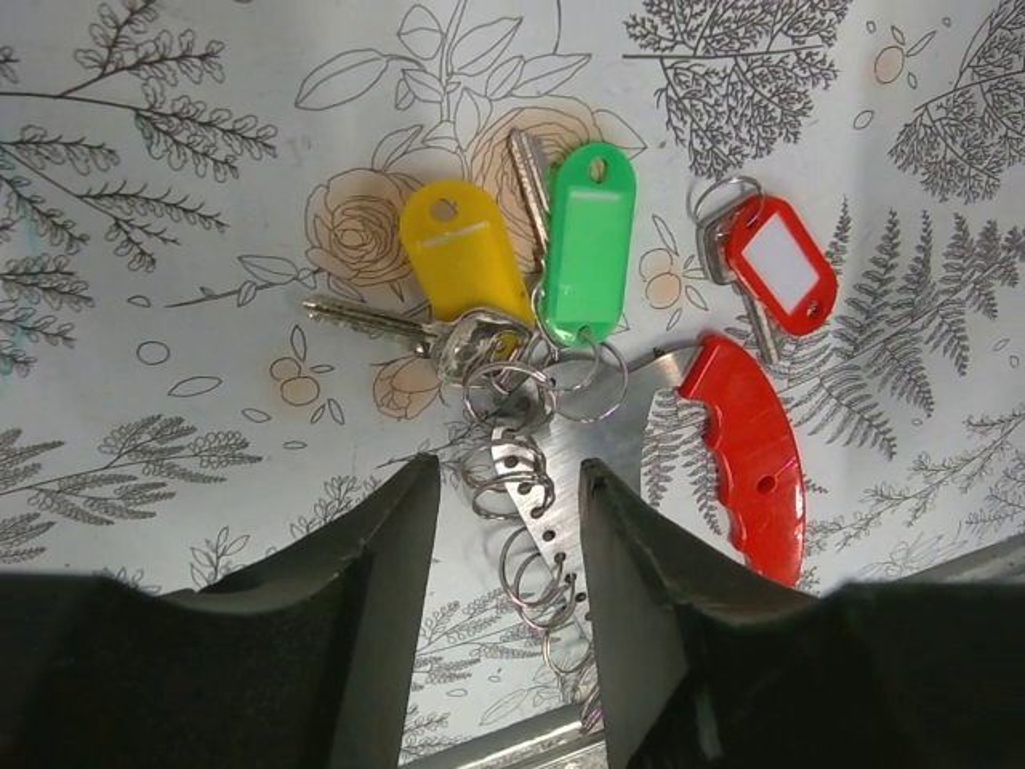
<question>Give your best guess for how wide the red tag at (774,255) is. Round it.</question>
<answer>approximately 2 centimeters</answer>
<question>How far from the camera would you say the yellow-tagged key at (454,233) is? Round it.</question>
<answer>approximately 13 centimeters</answer>
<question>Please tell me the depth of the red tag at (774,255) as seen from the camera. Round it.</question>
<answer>approximately 17 centimeters</answer>
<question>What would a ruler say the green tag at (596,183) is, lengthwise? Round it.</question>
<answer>approximately 5 centimeters</answer>
